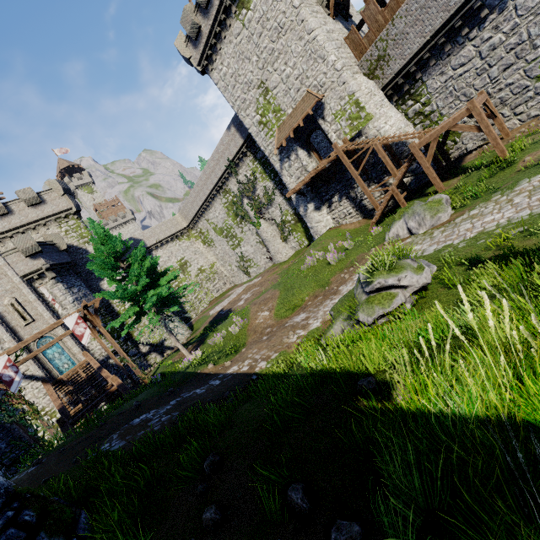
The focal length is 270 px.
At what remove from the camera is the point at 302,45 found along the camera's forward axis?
63.5 feet

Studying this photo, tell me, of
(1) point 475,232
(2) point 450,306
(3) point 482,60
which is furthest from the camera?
(3) point 482,60

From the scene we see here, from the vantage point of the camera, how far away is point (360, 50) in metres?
19.8

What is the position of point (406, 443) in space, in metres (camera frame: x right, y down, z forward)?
(1.37, 1.75, 2.72)

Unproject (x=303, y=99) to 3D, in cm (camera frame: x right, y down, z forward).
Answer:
(261, -1330, 2112)

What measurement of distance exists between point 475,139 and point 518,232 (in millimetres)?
14442

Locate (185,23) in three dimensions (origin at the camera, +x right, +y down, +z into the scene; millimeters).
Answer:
(-7189, -20923, 22891)

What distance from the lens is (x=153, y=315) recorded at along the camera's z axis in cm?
1745

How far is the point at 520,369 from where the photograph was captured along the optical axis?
121 inches

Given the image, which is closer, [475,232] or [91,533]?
[91,533]

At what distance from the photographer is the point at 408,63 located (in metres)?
17.7

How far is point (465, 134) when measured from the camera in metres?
18.1

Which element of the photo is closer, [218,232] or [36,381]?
[36,381]

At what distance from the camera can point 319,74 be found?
64.5 ft

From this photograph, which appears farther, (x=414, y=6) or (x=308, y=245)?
(x=308, y=245)

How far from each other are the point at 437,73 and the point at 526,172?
11.0 meters

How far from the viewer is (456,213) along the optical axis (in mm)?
11953

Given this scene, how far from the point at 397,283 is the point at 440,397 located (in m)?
5.07

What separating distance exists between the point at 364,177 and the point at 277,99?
9803 mm

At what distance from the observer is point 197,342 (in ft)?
71.5

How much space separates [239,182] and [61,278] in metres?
21.6

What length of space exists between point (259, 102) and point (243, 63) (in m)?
3.12

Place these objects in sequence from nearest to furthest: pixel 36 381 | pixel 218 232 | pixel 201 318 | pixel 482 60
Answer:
1. pixel 482 60
2. pixel 36 381
3. pixel 201 318
4. pixel 218 232
